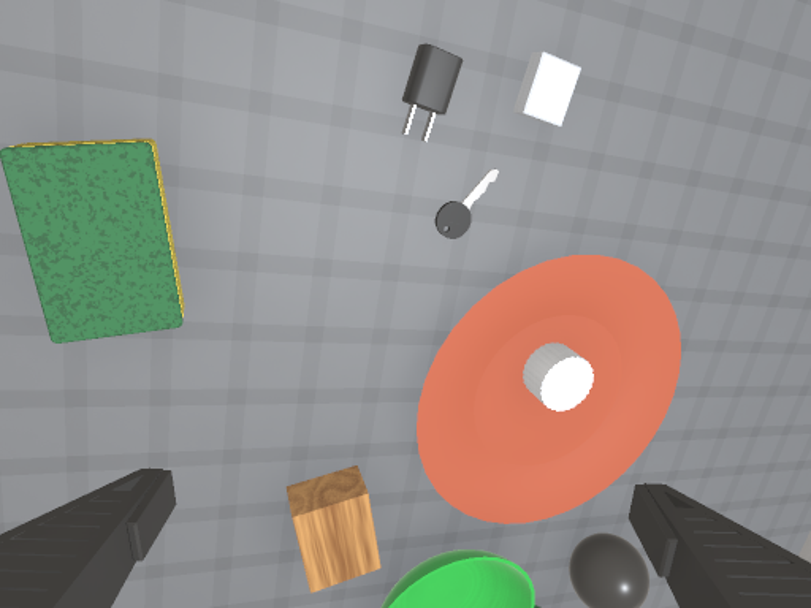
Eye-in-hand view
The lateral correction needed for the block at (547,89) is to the right.
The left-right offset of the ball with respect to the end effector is 166 mm right.
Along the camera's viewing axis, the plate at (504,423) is 422 mm out.
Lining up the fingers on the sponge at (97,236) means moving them 150 mm left and 24 mm up.
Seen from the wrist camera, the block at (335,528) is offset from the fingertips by 49 mm left.
